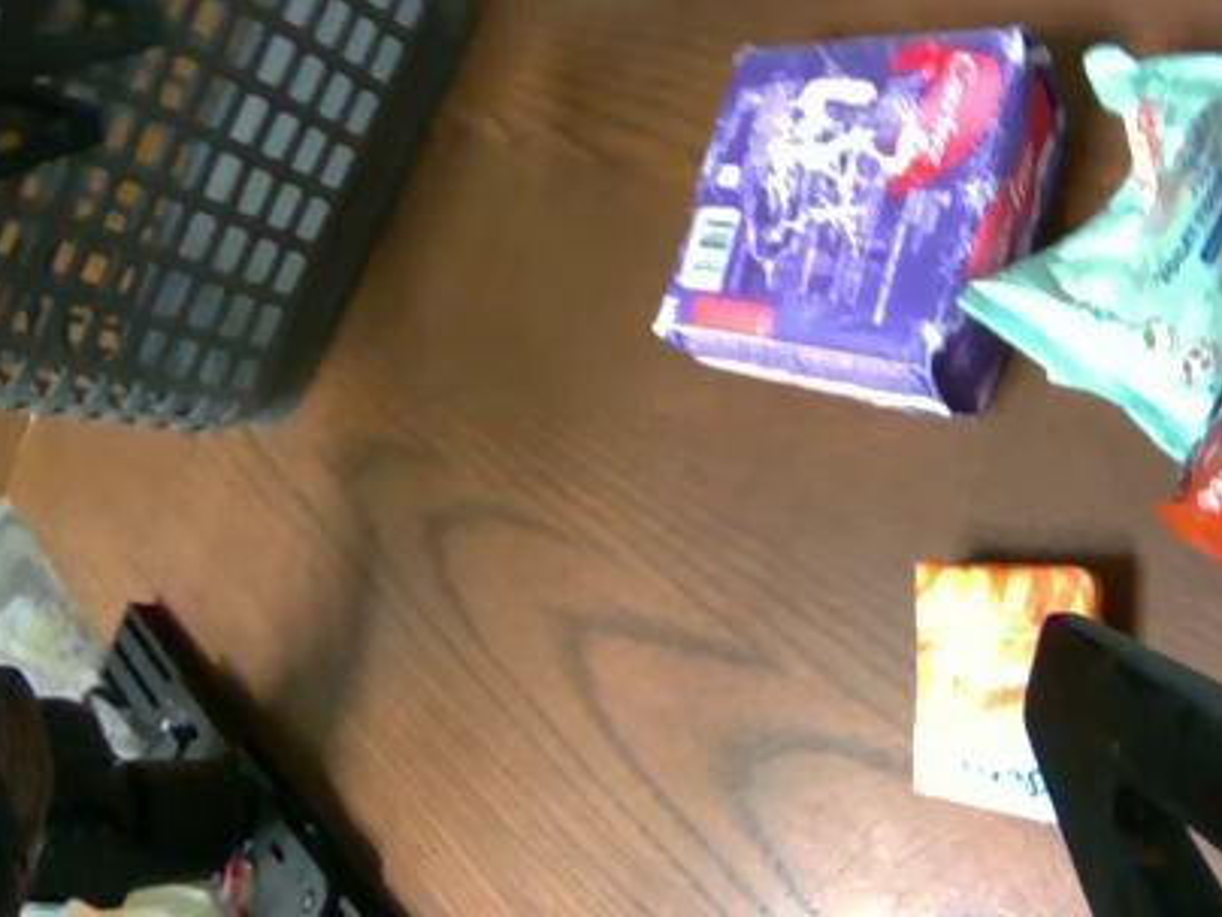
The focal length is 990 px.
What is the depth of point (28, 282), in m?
0.500
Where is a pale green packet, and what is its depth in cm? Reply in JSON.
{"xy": [1129, 307], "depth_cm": 28.8}
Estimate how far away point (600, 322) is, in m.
0.492
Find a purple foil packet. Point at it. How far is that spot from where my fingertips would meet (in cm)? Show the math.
Where the fingertips would meet: pixel (503, 728), depth ≈ 9.5 cm
Purple foil packet: pixel (881, 170), depth ≈ 34.1 cm
Ahead = object depth − fingertip depth = 34.1 − 9.5 = 24.6 cm
Right of the fingertips ≈ 13.1 cm
Down from the fingertips ≈ -10.3 cm
Distance = √(ahead² + right² + down²) = √(24.6² + 13.1² + (-10.3)²) = 29.7 cm
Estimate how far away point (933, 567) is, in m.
0.323
